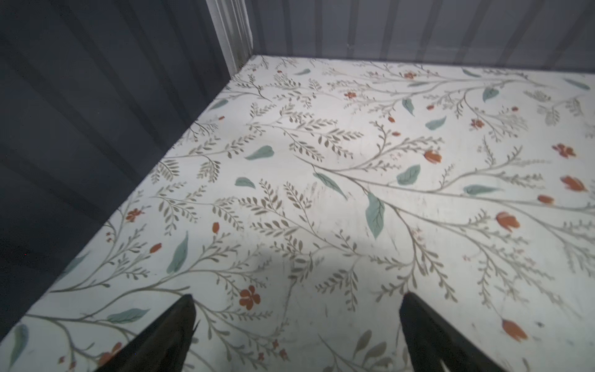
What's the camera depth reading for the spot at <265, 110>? 27.4 centimeters
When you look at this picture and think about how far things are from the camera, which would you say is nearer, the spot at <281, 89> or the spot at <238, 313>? The spot at <238, 313>
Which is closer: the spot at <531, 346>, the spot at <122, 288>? The spot at <531, 346>
